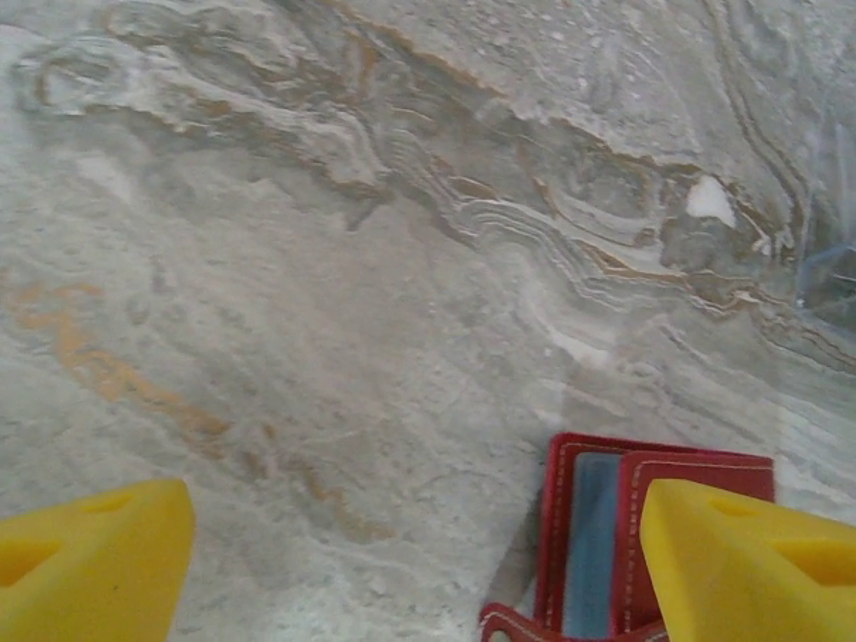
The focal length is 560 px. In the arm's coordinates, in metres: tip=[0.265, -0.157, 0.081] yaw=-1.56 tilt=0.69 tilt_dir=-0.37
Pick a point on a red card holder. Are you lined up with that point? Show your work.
Red card holder: at (737, 472)
Where the gripper would land if lowered straight down: (347, 470)
Error right in the image: about 0.113 m
Error up in the image: about -0.003 m
Image right, in the arm's axes = (cos(yaw), sin(yaw)) = (cos(-1.56), sin(-1.56)) = (0.011, -1.000)
Image up, in the arm's axes = (-sin(yaw), cos(yaw)) = (1.000, 0.011)
Move = error right * image right + error up * image up = 0.113 * (0.011, -1.000) + (-0.003) * (1.000, 0.011) = (-0.002, -0.113) m
Target = tip + move = (0.265, -0.157) + (-0.002, -0.113) = (0.263, -0.270) m
Distance to move = sqrt((-0.002)^2 + (-0.113)^2) = 0.113 m
Lined up (within 0.02 m)? 0.113 >= 0.02, so no
